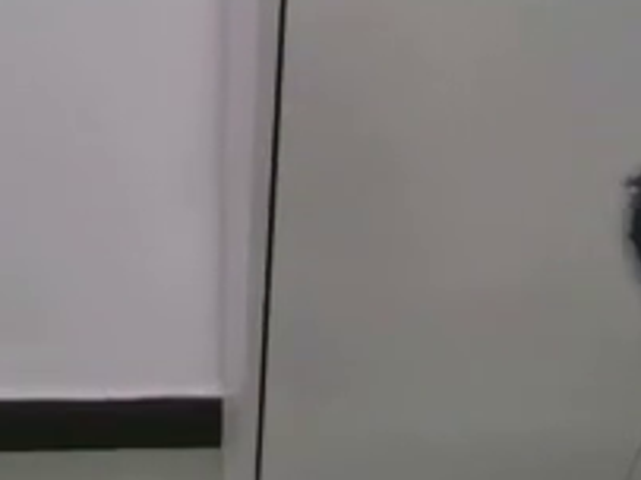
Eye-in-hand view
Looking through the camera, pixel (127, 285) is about 0.706 meters away.
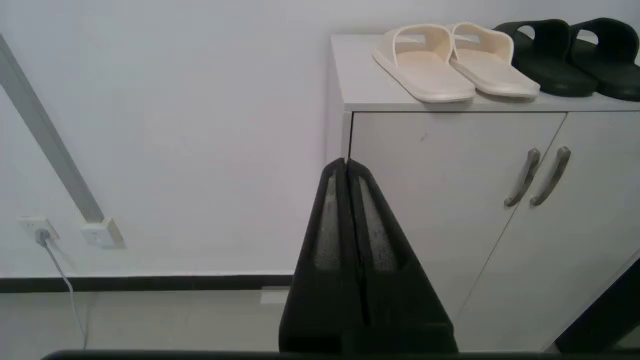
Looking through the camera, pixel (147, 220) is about 0.650 meters away.
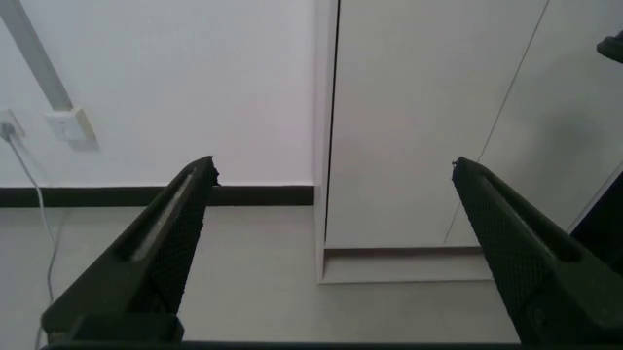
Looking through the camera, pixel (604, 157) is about 0.415 meters away.
